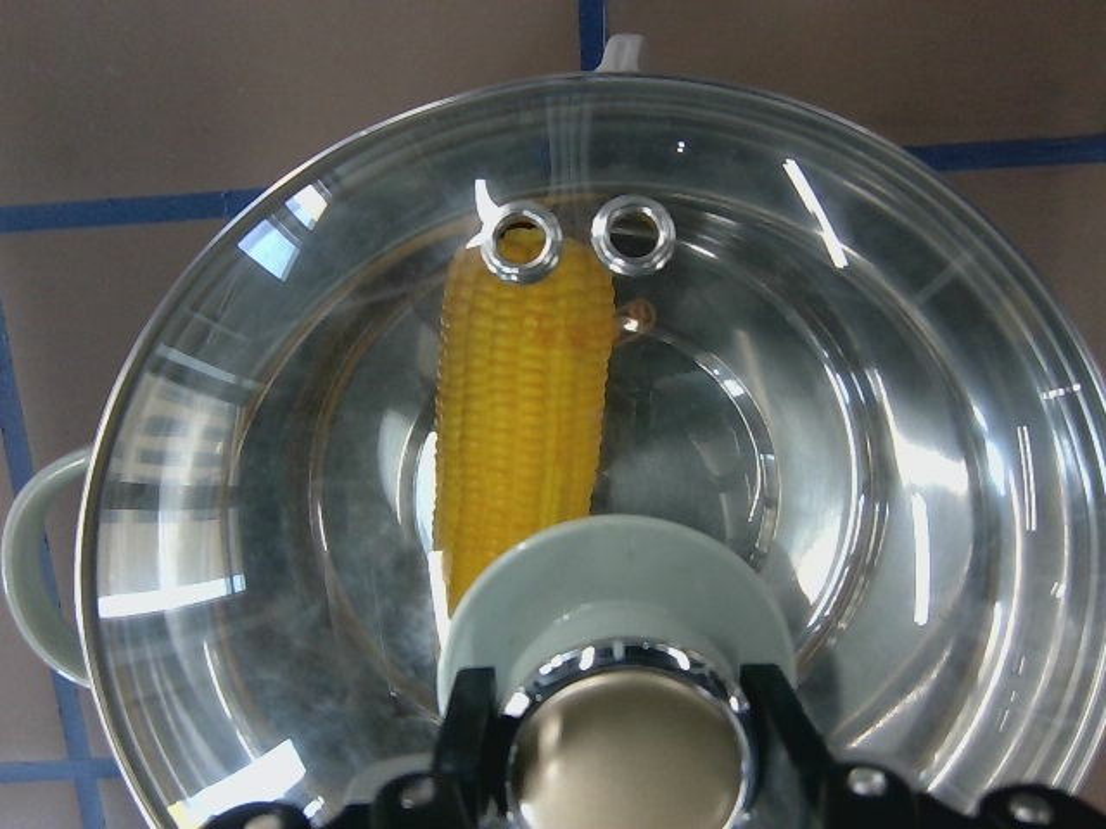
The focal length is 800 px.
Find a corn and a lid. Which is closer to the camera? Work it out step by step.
Corn: at (524, 346), depth ~ 22.0 cm
Lid: at (851, 392), depth ~ 25.8 cm
Compare the depths: 22.0 < 25.8
Answer: corn
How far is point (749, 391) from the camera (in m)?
0.28
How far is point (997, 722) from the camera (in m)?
0.21
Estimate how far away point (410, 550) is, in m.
0.26
